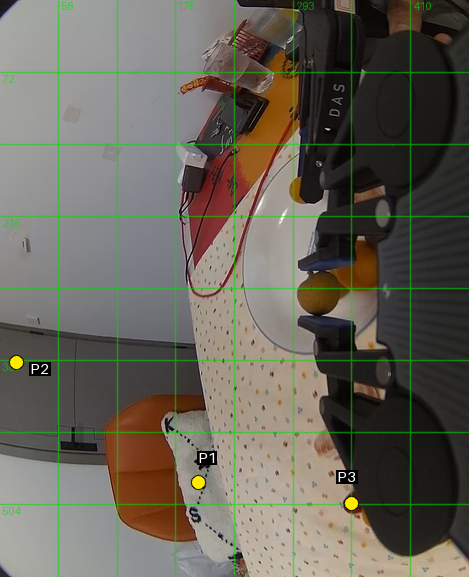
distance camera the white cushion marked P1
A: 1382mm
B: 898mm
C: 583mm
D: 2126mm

C

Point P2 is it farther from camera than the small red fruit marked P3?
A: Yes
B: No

A

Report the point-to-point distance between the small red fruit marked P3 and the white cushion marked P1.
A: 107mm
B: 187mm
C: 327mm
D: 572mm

D

